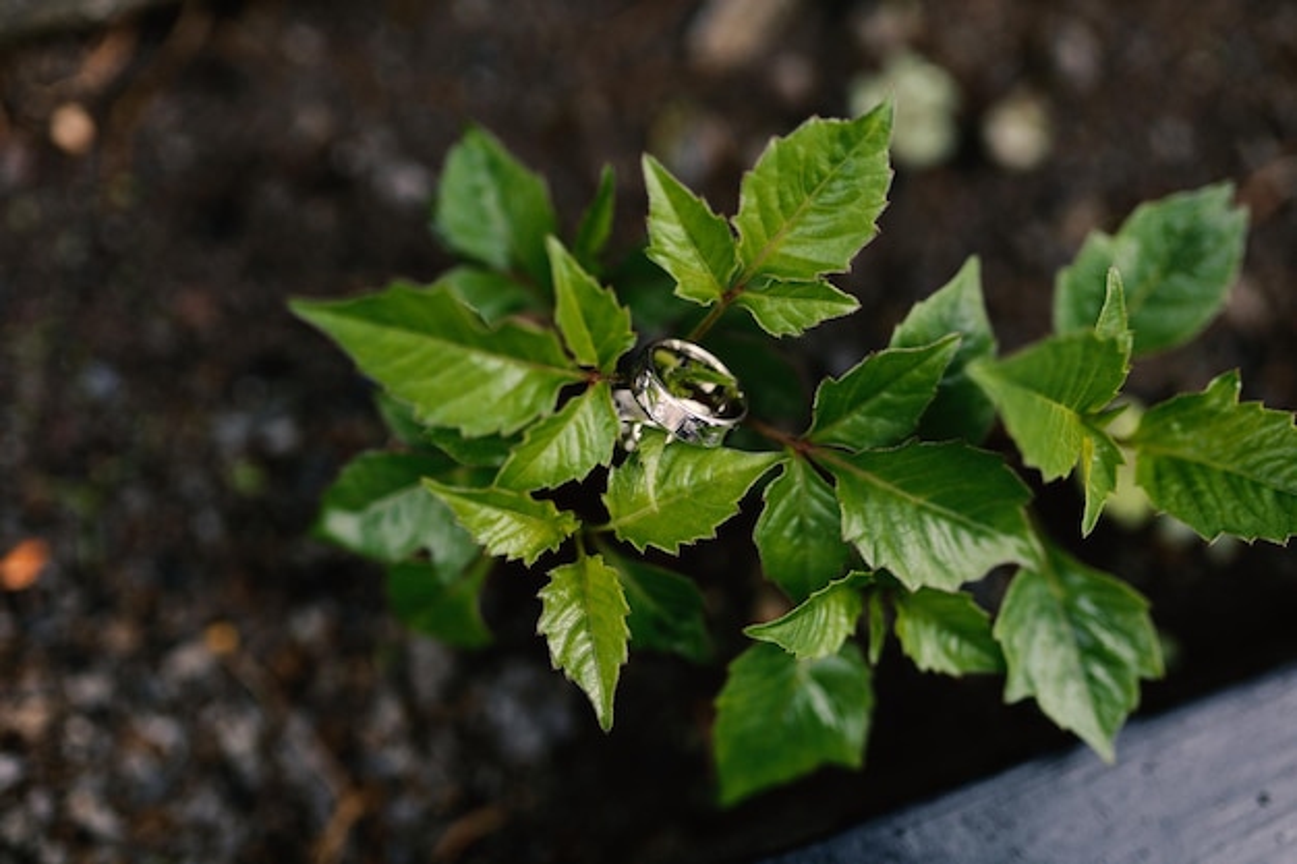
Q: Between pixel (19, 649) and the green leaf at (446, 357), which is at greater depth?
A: Pixel (19, 649)
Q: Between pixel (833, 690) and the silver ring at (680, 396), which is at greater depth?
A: Pixel (833, 690)
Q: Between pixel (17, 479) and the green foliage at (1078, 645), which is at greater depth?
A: Pixel (17, 479)
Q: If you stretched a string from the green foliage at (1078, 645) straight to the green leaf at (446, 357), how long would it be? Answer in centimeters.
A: 13.3 cm
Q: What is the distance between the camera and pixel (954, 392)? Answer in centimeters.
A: 32.3 cm
